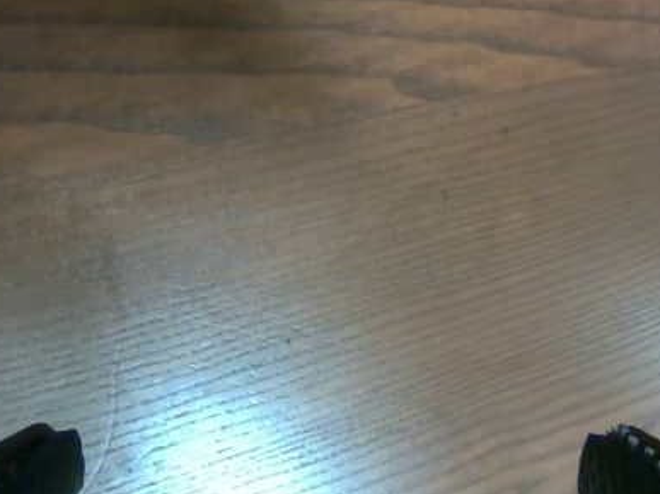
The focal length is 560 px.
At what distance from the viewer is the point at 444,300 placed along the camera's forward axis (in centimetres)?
23.0

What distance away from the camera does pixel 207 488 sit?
199 mm

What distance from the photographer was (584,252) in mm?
258

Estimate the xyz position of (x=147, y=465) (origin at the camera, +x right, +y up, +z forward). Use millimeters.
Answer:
(-63, -76, 190)

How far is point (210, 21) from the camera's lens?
184 millimetres

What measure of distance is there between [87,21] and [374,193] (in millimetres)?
111

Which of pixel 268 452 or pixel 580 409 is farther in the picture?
pixel 580 409

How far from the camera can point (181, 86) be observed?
0.599 feet

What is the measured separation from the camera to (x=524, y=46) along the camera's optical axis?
0.765 feet

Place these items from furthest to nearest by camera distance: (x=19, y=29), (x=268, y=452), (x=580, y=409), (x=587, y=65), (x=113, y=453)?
(x=580, y=409) > (x=587, y=65) > (x=268, y=452) > (x=113, y=453) > (x=19, y=29)

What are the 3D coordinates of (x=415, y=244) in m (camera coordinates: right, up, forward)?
(0.034, 0.001, 0.222)

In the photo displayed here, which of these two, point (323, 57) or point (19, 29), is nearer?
point (19, 29)

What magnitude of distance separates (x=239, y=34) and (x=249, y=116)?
2.7 cm

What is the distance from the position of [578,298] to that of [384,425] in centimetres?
11.3

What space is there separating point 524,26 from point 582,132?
0.055 meters

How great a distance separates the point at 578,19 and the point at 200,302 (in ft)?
0.661

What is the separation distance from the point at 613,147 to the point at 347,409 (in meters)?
0.173

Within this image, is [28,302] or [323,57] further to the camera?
[323,57]

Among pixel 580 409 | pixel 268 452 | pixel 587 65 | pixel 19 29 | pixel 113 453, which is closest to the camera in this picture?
pixel 19 29

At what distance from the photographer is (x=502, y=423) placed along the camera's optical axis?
0.818ft

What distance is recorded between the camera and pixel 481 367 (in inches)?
9.52

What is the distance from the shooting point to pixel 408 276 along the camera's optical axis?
0.222 meters

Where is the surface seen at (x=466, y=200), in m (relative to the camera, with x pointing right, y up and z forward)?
(0.057, 0.019, 0.230)
